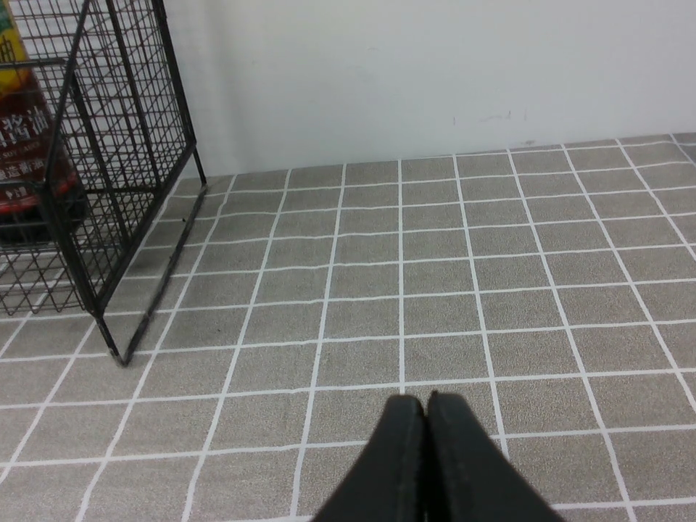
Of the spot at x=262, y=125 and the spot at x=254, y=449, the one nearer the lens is the spot at x=254, y=449.
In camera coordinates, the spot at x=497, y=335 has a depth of 15.0 inches.
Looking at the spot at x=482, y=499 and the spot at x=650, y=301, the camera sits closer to the spot at x=482, y=499.
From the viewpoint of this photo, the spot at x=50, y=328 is 17.5 inches away.
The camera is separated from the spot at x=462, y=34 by 20.8 inches.
